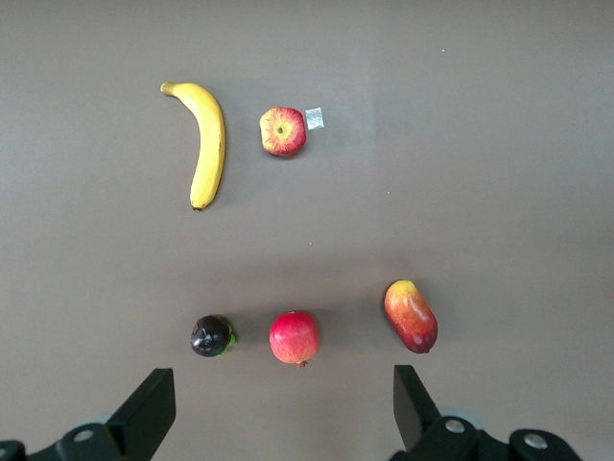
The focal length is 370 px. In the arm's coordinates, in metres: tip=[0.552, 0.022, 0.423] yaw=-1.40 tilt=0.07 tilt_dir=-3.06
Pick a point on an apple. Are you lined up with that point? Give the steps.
Apple: at (282, 124)
Where the gripper would land: (305, 230)
Gap right in the picture ≈ -0.027 m
Gap up in the picture ≈ 0.157 m
Picture right, in the arm's axes = (cos(yaw), sin(yaw)) = (cos(-1.40), sin(-1.40)) = (0.170, -0.985)
Picture up, in the arm's axes = (-sin(yaw), cos(yaw)) = (0.985, 0.170)
Move = gap right × picture right + gap up × picture up = -0.027 × (0.170, -0.985) + 0.157 × (0.985, 0.170) = (0.150, 0.053) m
Target = tip + move = (0.552, 0.022) + (0.150, 0.053) = (0.702, 0.075) m
Distance to move = √(0.150² + 0.053²) = 0.159 m
Lined up (within 0.02 m)? 0.159 ≥ 0.02, so no
